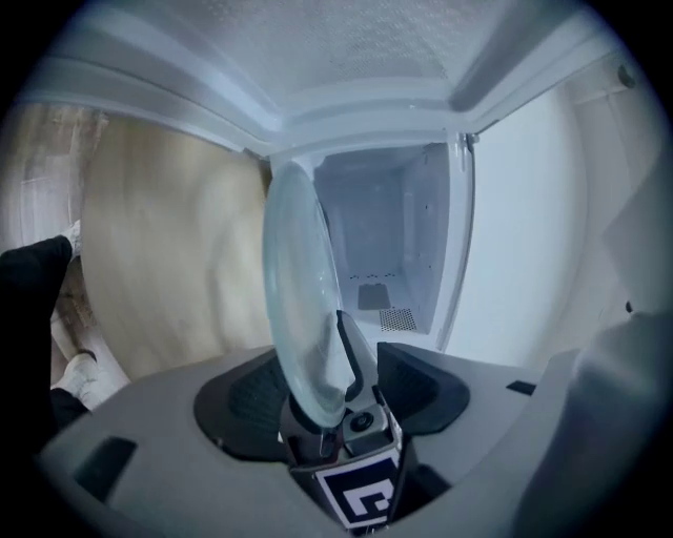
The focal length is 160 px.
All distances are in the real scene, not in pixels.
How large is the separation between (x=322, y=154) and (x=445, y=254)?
0.620 feet

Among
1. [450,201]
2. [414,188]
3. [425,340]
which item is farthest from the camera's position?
[414,188]

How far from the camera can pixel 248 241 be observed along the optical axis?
0.155 metres

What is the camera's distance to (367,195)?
389 millimetres

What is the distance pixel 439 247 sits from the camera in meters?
0.196

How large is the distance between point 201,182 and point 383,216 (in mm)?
391

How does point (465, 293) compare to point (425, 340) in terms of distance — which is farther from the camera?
point (425, 340)

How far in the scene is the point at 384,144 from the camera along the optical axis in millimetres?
140

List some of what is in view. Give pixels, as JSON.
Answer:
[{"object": "plate", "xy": [299, 283]}]

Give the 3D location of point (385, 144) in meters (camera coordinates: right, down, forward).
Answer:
(0.051, -0.131, 0.140)

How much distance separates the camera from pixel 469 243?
6.35 inches

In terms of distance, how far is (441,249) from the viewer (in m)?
0.189

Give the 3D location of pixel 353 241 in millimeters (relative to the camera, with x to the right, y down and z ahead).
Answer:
(47, -75, 447)

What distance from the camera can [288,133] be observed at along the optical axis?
0.111m

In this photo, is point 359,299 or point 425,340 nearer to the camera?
point 425,340

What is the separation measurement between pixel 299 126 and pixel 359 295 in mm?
342

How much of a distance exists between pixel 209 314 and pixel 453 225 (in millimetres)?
258

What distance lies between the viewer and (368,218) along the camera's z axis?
41.3cm
